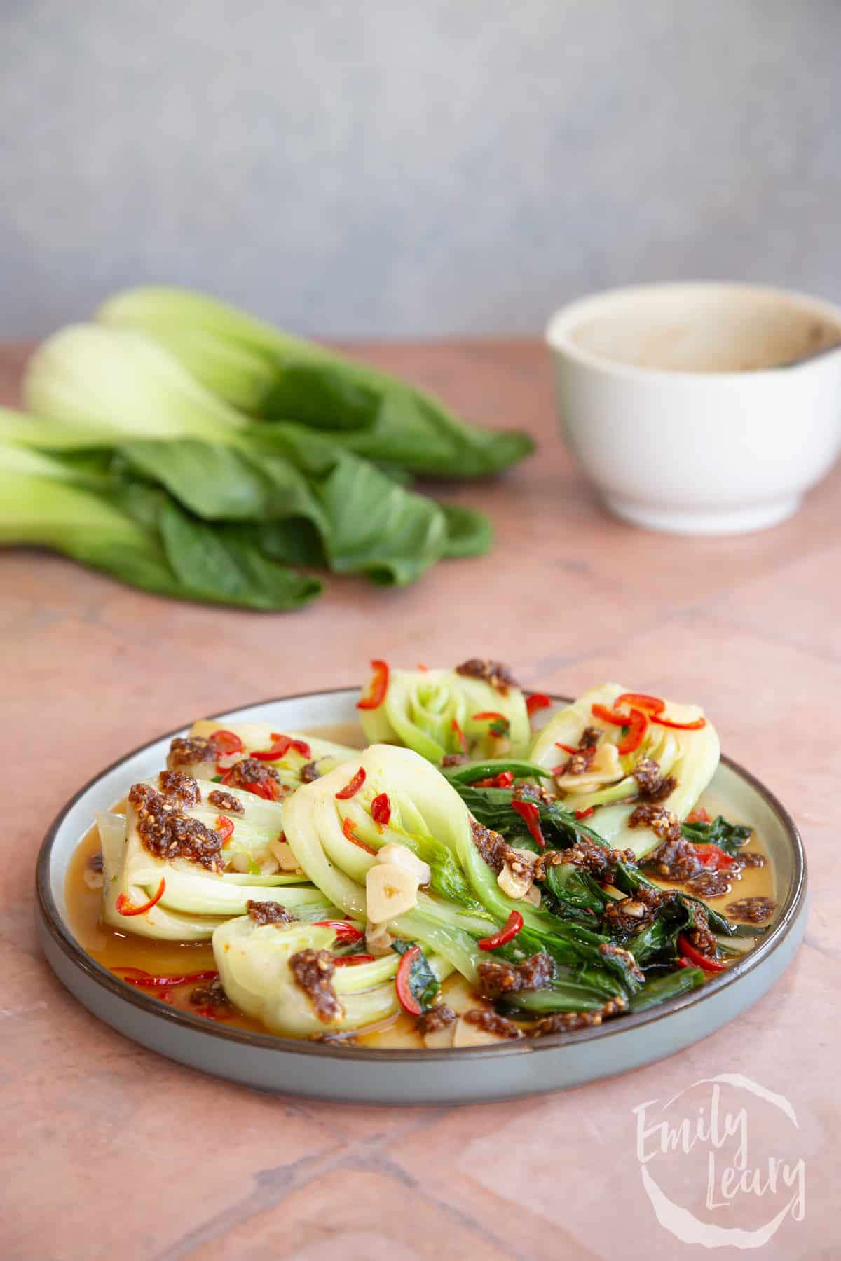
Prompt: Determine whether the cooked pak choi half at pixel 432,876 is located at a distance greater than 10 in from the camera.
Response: Yes

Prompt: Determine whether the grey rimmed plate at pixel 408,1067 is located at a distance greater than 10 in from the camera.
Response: Yes

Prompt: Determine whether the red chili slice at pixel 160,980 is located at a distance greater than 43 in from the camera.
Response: No

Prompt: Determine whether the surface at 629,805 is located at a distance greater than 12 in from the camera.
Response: Yes

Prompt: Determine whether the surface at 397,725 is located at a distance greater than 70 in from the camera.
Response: No

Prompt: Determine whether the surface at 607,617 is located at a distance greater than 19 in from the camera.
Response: Yes

